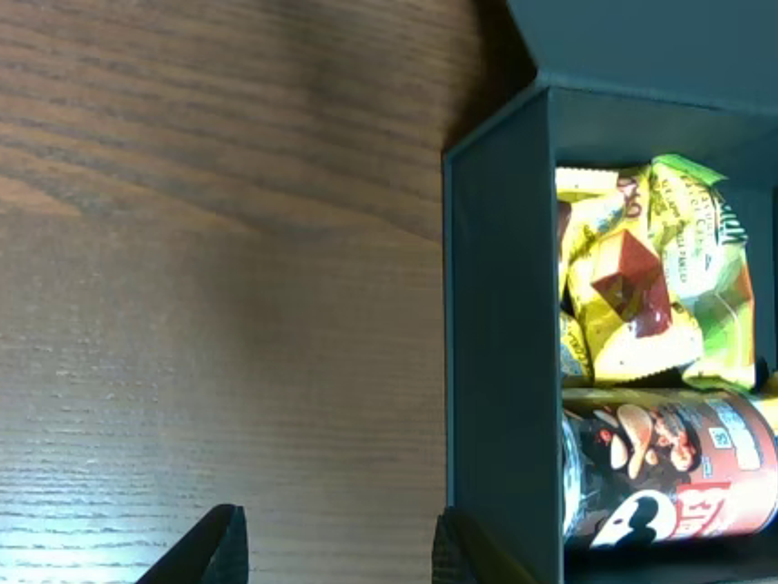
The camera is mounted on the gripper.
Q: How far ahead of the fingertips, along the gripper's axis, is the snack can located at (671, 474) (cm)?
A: Around 10 cm.
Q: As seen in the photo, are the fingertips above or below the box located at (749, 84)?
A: Below.
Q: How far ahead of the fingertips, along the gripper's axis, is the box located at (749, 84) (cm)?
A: Around 18 cm.
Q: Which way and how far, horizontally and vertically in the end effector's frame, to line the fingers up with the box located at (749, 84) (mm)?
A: Right: 166 mm and up: 57 mm.
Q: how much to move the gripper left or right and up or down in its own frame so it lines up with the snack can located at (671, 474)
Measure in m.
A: Right: 0.13 m and down: 0.07 m.
